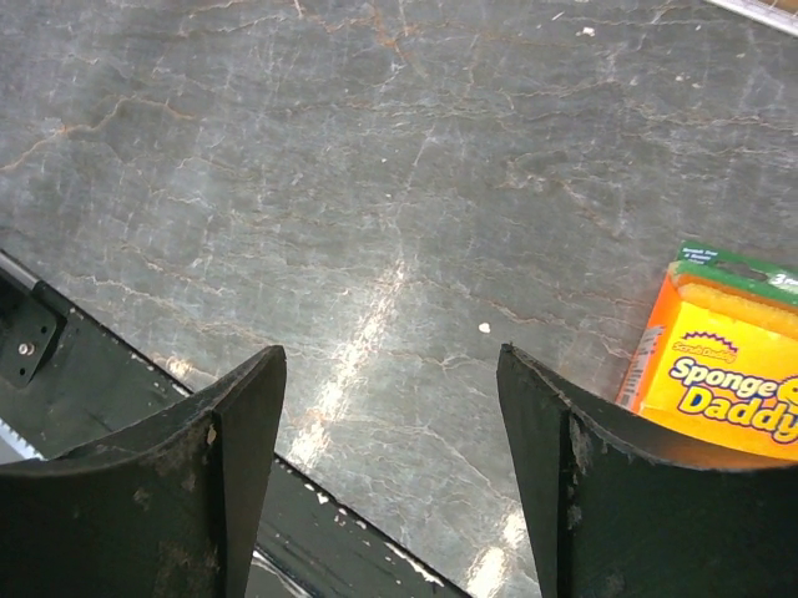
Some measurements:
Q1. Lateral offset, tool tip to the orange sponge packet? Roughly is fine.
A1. Right by 14cm.

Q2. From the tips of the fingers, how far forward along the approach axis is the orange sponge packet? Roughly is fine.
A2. 3cm.

